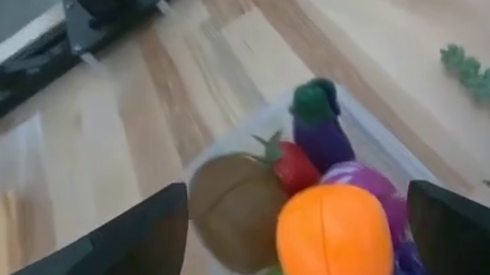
<question>If the toy orange at (x=332, y=231) were nudged away from the picture's centre line, which way would it travel, right or left? Return JSON.</question>
<answer>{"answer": "right"}</answer>
<question>Pushed sideways the long way to the frame's border, which border does the toy orange at (x=332, y=231) hit, right or left? Return JSON.</question>
<answer>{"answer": "left"}</answer>
